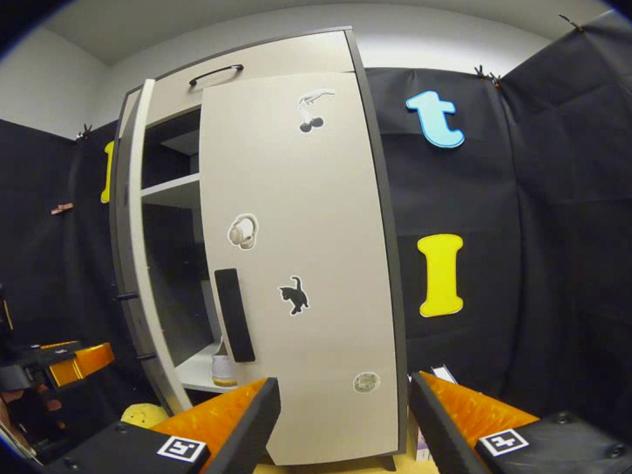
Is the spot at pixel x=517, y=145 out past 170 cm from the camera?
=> No
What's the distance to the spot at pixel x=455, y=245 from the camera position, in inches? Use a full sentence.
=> The distance from the camera to the spot at pixel x=455, y=245 is 37.4 in.
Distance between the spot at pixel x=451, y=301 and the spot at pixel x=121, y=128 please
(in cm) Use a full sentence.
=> The actual distance between the spot at pixel x=451, y=301 and the spot at pixel x=121, y=128 is close to 120.5 cm.
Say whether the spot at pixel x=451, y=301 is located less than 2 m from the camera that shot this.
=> Yes
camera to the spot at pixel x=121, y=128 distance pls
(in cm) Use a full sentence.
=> The distance between the lens and the spot at pixel x=121, y=128 is 46.7 cm.
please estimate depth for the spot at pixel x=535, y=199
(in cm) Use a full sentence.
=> Along the camera's viewing axis, the spot at pixel x=535, y=199 is 84.6 cm out.
